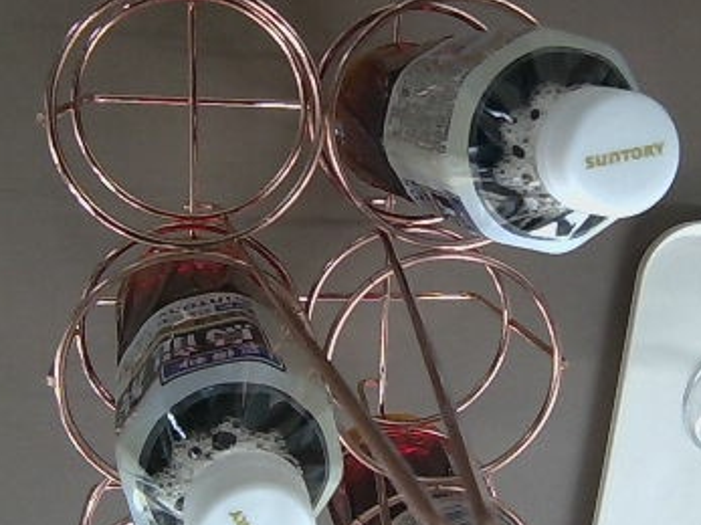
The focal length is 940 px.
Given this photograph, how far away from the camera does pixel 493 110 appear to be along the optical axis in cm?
26.9

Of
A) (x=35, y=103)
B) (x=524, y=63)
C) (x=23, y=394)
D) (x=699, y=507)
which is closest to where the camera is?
(x=524, y=63)

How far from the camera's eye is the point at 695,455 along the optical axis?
53.8 cm

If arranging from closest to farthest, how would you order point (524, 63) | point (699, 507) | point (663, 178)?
point (663, 178)
point (524, 63)
point (699, 507)

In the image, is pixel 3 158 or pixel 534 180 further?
pixel 3 158

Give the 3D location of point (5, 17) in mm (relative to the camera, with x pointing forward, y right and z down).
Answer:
(439, -159, -113)

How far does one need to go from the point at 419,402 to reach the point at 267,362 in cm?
23.7

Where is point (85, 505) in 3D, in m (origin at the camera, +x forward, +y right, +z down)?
(0.488, -0.135, 0.124)

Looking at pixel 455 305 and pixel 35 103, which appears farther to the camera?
pixel 455 305

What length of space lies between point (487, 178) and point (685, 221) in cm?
27.9

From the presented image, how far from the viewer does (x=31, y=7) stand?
440mm

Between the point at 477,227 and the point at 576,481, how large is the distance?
29.7cm

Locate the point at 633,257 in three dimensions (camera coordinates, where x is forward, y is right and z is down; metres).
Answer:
(0.509, 0.155, -0.003)

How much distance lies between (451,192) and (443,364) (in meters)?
0.234

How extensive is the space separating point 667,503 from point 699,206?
0.174 m

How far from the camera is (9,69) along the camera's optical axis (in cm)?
44.4

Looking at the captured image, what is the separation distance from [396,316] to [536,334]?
0.259 feet

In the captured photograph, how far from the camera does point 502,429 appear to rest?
518mm

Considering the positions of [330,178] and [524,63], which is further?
[330,178]

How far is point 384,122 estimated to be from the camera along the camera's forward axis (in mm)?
355

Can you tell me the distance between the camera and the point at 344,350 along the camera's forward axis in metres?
0.495

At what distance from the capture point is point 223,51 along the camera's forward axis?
17.95 inches

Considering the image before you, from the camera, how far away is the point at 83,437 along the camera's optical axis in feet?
1.595
